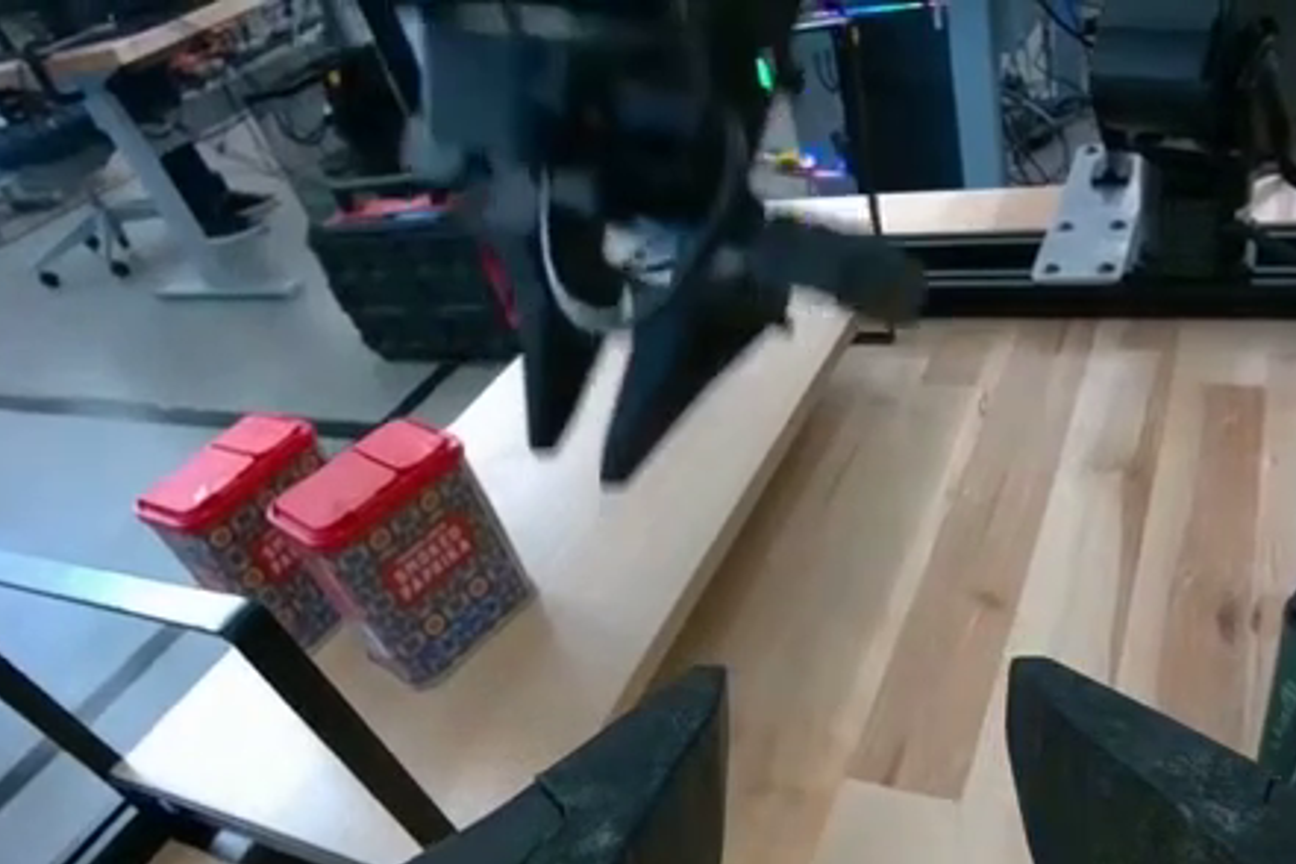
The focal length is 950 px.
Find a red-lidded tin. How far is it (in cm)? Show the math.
Pixel: (389, 518)
Edges: (343, 453), (481, 636)
Size in pixels = sqrt((481 - 343)^2 + (636 - 453)^2) = 229 px
True size ≈ 8.6 cm
Depth = focal length * true size / size in pixels = 950 * 8.6 / 229 = 35.7 cm
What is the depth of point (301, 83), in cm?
315.1
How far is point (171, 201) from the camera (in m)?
3.243
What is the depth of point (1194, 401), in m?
0.473
